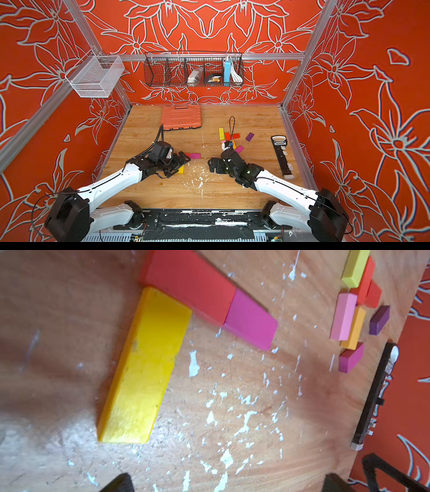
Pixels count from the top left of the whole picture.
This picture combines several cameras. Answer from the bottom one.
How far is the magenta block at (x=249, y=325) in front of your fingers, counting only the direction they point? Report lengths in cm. 9.9 cm.
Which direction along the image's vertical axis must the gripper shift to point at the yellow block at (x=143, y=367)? Up.
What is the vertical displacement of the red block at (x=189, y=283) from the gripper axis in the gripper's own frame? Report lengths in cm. Up 8.0 cm.
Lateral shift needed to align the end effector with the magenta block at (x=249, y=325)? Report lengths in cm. Right 1.9 cm.
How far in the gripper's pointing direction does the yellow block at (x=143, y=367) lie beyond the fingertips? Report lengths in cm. 4.5 cm.
